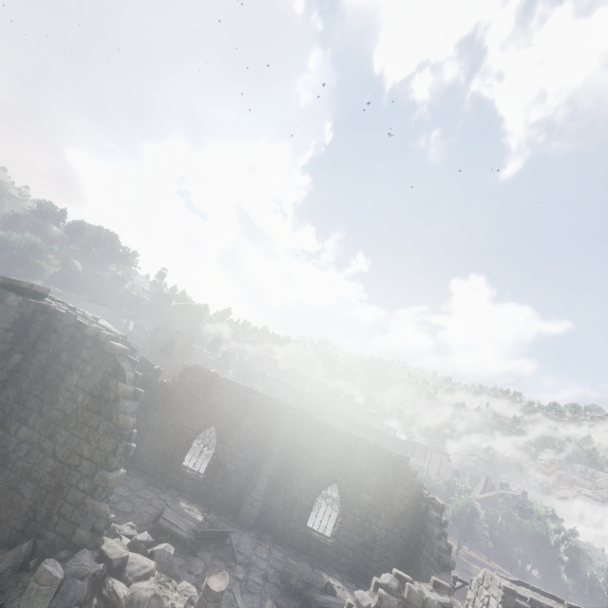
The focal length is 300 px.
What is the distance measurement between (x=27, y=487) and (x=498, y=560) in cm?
8013

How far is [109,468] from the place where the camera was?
31.9 ft

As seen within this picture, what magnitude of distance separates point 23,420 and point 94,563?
507cm

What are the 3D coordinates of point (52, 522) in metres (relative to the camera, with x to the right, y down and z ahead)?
(-7.67, 6.69, 9.28)

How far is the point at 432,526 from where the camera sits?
16234 millimetres

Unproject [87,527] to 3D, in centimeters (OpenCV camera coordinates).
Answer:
(-656, 679, 923)

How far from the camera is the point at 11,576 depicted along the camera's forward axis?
838 cm

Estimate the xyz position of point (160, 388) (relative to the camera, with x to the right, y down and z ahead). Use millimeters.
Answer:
(-9336, 5453, 19719)

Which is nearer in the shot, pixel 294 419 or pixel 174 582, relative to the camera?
pixel 174 582

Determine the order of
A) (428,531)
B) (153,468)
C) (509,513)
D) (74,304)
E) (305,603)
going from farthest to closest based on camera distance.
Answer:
(74,304), (509,513), (153,468), (428,531), (305,603)

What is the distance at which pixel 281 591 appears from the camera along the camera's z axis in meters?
13.0

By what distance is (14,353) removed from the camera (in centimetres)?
1045

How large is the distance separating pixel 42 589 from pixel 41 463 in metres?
4.45

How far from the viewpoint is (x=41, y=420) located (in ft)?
33.1

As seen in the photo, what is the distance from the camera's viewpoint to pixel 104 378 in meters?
10.5

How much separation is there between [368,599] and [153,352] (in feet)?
138

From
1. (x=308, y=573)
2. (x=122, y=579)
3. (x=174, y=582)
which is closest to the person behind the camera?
(x=122, y=579)

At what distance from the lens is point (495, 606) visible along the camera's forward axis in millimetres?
15969

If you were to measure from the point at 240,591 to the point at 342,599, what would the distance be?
15.5 ft

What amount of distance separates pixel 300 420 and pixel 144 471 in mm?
9787

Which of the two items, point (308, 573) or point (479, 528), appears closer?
point (308, 573)

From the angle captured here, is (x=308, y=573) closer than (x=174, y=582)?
No

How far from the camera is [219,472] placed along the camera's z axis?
1833 cm
